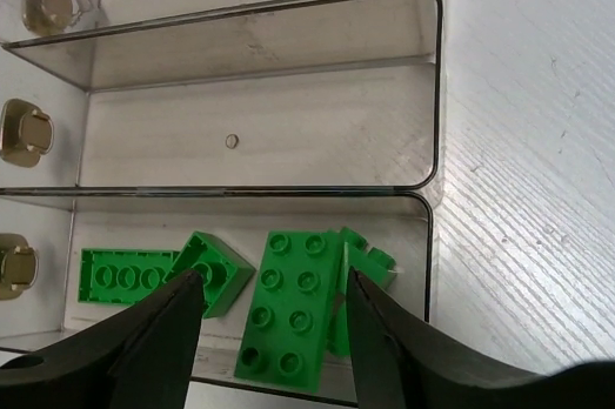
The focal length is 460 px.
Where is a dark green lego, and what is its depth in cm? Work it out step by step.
Pixel: (281, 353)
Endpoints: (275, 383), (305, 231)
Size in the image = √((305 − 275)² + (383 − 231)²) = 155 px
Actual size ≈ 6.2 cm
Distance from the camera = focal length × actual size / size in the image = 460 × 6.2 / 155 = 18.4 cm
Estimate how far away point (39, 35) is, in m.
0.267
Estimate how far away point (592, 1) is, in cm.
20.6
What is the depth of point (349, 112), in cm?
23.8
